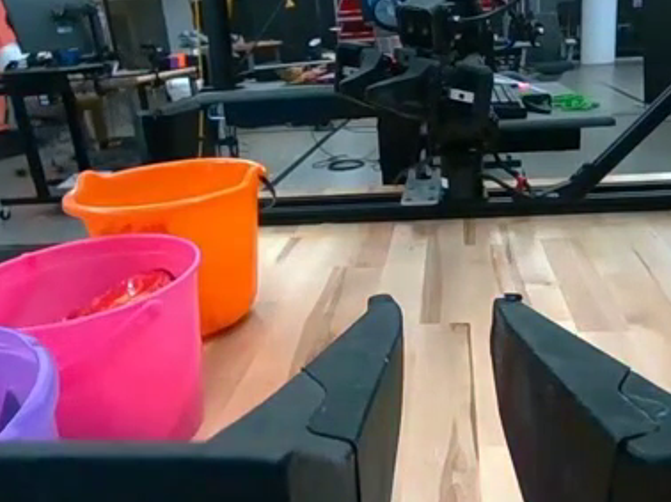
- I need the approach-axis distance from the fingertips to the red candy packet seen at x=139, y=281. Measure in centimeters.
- 28.4 cm
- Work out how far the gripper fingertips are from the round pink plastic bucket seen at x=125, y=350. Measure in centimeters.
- 26.0 cm
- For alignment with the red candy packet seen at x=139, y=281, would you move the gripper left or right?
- left
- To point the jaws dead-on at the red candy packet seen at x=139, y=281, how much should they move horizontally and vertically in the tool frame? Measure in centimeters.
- left: 20.0 cm, down: 13.0 cm
